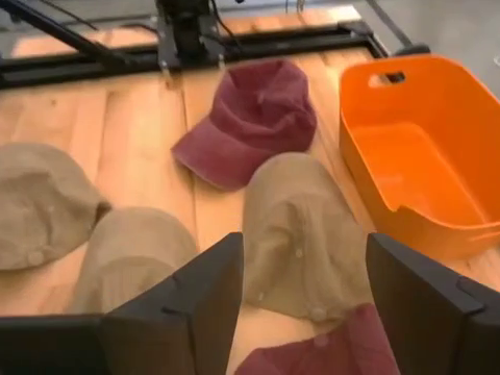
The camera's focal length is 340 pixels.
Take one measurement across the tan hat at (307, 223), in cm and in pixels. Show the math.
Physical span ≈ 20.8 cm
Edge pixels: (307, 155), (307, 317)
Apparent span = 317 - 155 = 162 px
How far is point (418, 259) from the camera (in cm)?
8.4
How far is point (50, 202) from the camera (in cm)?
43.4
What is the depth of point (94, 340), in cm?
3.5
